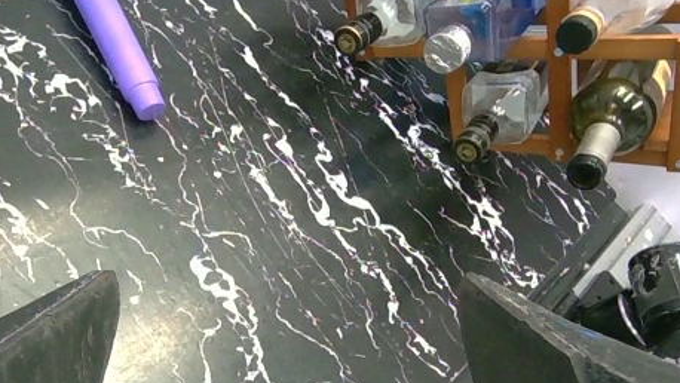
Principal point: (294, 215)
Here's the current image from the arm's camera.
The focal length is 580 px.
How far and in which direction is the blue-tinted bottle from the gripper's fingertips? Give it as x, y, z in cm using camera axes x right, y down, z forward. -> [15.2, -17.7, 33.1]
